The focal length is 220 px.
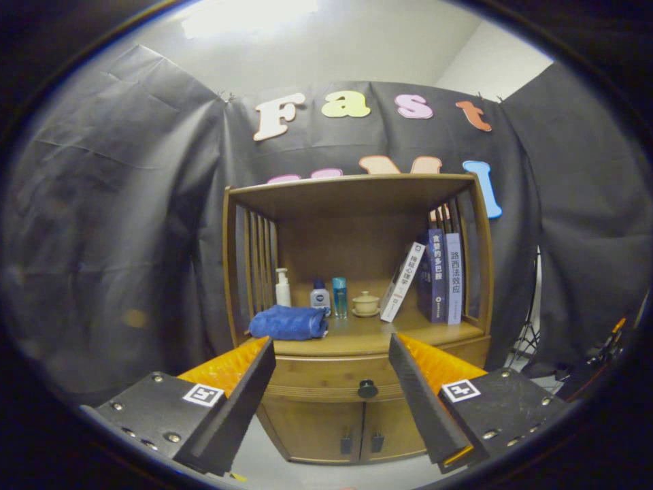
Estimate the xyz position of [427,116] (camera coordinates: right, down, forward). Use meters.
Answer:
(0.505, -0.765, 0.866)

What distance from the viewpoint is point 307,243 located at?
2.507ft

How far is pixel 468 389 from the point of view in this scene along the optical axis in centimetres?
5.6

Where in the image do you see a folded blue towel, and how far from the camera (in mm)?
(290,322), 452 mm

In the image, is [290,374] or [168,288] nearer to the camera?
[290,374]

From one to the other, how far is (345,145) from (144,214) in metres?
0.82

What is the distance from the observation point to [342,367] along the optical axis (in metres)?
0.36

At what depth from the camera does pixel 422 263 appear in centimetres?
58.8

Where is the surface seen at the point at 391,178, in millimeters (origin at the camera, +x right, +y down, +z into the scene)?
(129, -154, 416)

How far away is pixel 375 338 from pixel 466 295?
249mm

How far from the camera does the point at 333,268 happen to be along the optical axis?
0.75m

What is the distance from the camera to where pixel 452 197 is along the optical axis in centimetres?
52.2

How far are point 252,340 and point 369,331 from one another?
0.911 feet

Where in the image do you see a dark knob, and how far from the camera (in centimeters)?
(367, 388), 33.7 centimeters

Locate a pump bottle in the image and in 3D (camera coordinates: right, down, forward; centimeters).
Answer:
(283,288), at (-13.0, 14.7, 64.5)

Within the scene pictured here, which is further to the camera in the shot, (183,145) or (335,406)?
(183,145)

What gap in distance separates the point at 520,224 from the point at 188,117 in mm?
1611

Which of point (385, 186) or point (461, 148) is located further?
point (461, 148)

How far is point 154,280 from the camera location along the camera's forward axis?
0.51 m

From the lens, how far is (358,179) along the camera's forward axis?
0.42m
